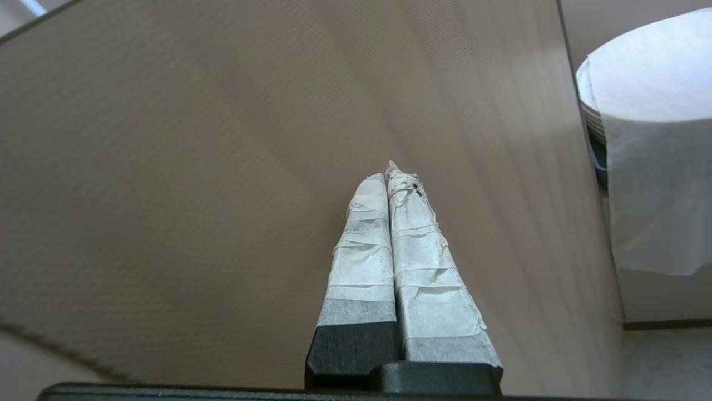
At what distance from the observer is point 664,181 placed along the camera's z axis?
473mm

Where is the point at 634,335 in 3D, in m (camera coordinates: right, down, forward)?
(0.573, 0.277, 0.735)

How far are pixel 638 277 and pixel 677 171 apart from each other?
0.23 m

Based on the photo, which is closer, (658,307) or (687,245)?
(687,245)

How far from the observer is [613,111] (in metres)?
0.49

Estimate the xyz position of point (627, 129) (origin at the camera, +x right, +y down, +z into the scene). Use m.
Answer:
(0.355, -0.095, 0.467)

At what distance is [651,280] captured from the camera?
607mm

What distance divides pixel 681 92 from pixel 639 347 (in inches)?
20.72

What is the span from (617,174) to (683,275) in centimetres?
24.5

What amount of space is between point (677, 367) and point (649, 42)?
589 mm

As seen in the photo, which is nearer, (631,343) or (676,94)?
(676,94)

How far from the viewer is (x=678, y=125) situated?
438 mm

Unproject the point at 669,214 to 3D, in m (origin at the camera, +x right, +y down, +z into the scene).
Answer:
(0.441, 0.017, 0.501)

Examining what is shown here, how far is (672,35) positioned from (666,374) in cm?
60.0

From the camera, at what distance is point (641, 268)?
58.0 cm

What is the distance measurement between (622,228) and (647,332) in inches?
14.05

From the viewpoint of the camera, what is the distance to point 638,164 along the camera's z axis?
18.60 inches

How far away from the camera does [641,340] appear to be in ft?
2.37

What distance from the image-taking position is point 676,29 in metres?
0.55

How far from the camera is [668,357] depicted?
684mm
